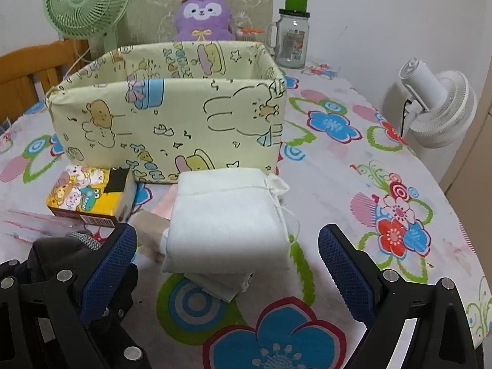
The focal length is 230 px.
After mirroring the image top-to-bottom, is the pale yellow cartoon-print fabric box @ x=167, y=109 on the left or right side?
left

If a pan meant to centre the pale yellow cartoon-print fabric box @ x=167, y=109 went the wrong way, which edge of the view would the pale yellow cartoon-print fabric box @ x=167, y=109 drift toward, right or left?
left

